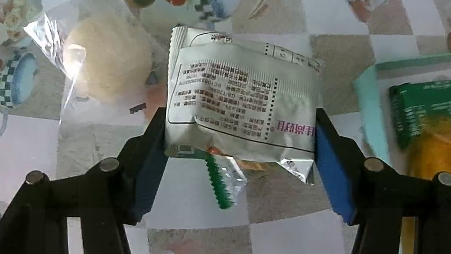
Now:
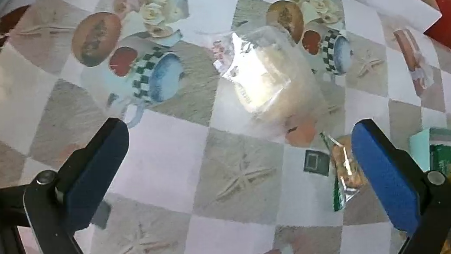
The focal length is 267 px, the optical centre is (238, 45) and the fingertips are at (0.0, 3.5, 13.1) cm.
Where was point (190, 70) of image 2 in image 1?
[41, 65]
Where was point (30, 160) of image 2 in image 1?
out of view
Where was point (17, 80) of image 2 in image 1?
out of view
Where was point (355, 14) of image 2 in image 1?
out of view
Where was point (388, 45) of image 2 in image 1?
out of view
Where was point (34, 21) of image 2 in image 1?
out of view
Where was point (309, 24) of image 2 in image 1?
out of view
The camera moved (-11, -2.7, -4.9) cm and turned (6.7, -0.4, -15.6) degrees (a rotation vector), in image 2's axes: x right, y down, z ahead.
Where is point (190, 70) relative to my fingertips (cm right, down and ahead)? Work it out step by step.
Match in image 1: (41, 65)
Lens distortion: too large to triangulate
Depth by eye ≈ 21.1 cm
Right of the camera = (x - centre x) · depth / focal length = (190 - 238) · 21.1 / 267 = -3.8 cm
Down from the camera = (y - centre y) · depth / focal length = (70 - 45) · 21.1 / 267 = 2.0 cm
Offset = (right, down, depth) - fingertips = (-3.8, 2.0, 21.1) - (0.0, 3.5, 13.1) = (-3.8, -1.5, 8.0) cm
Between the fingers? no
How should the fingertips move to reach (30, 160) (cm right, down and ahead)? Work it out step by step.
Match in image 1: out of view, so can't triangulate
Depth by eye ≈ 13.1 cm
Right of the camera ≈ -14.5 cm
Down from the camera ≈ 8.0 cm
Offset = (right, down, depth) - fingertips = (-14.5, 8.0, 13.1) - (0.0, 3.5, 13.1) = (-14.5, 4.5, 0.0) cm
Between the fingers? no
